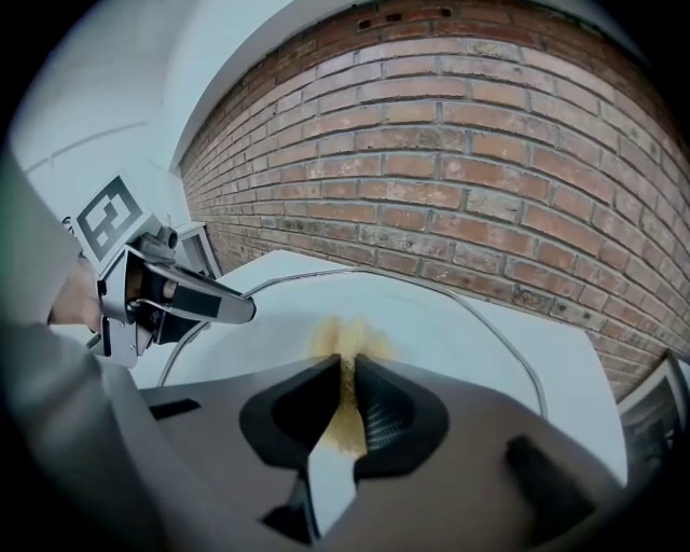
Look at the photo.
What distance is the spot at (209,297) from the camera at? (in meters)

0.116 meters.

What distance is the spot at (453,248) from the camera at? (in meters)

0.332 meters.

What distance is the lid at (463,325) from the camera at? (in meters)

0.208 meters.

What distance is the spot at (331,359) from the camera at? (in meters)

0.099 meters.

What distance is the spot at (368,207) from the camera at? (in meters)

0.396 meters.

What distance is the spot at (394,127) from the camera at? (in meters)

0.275 meters.

